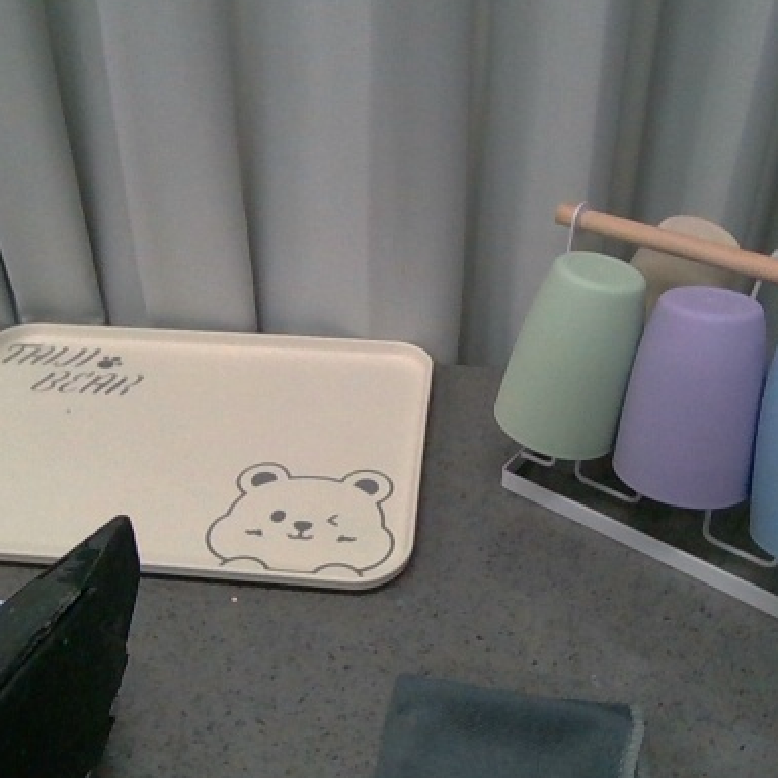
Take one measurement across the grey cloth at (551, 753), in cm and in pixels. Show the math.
Actual size ≈ 11.9 cm
Edge pixels: (379, 753), (645, 753)
Size in the image = 645 − 379 = 266 px
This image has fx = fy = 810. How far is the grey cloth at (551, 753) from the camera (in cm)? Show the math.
Distance = focal length × actual size / size in the image = 810 × 11.9 / 266 = 36.2 cm
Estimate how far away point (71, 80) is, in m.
0.637
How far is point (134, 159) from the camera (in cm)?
62.6
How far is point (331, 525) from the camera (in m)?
0.509
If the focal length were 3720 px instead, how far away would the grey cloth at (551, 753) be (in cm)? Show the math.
Distance = focal length × actual size / size in the image = 3720 × 11.9 / 266 = 166.4 cm
